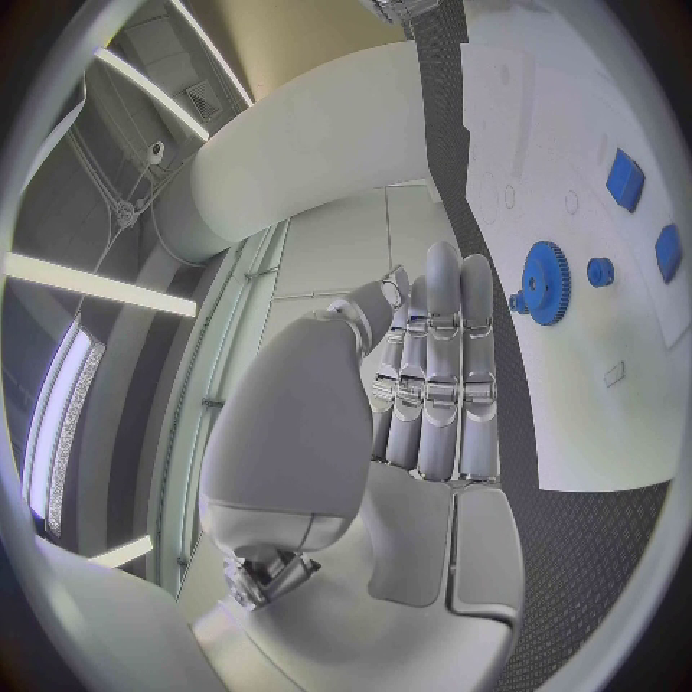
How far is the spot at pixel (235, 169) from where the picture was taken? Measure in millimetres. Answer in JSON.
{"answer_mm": 894}
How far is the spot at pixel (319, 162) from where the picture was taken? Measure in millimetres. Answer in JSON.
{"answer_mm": 900}
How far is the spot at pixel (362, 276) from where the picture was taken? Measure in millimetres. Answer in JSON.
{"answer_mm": 1289}
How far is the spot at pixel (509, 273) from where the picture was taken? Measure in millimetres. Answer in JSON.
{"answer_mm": 193}
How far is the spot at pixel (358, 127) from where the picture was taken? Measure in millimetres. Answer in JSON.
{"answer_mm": 752}
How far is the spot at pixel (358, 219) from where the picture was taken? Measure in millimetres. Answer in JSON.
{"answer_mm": 1449}
